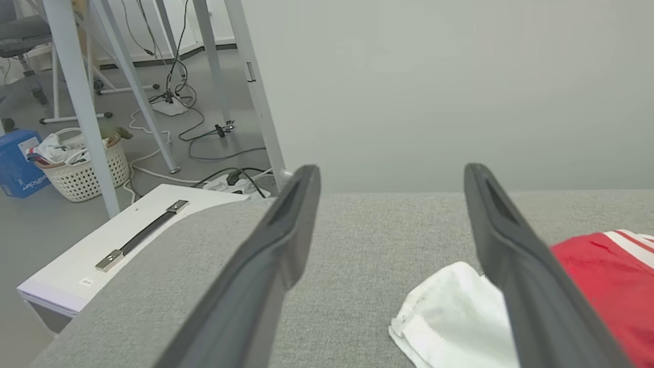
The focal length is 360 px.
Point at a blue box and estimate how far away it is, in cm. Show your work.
Position in the image: (20, 177)
Edge pixels: (5, 135), (31, 193)
Span in pixels = sqrt((31 - 5)^2 + (193 - 135)^2) = 64 px
Actual span ≈ 20.8 cm
Distance from the camera = focal length * actual span / span in pixels = 360 * 20.8 / 64 = 117.0 cm
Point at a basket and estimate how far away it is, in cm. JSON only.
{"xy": [73, 177], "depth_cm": 109.4}
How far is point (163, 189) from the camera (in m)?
0.817
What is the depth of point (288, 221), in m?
0.082
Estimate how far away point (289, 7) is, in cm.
53.2
